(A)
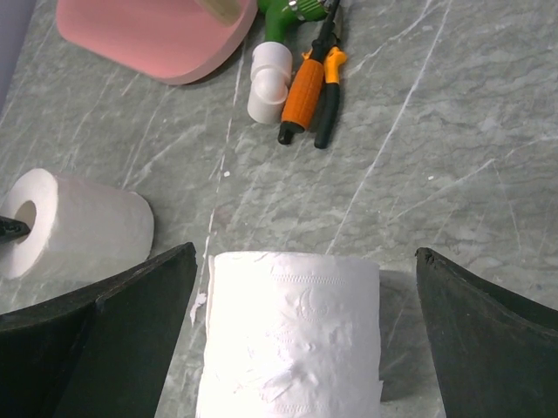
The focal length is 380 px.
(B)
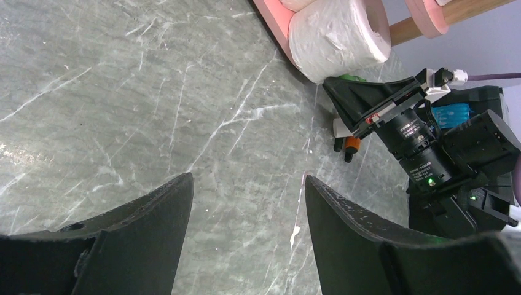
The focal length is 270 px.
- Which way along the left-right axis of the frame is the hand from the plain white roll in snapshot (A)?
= right
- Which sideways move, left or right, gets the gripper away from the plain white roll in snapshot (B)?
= left
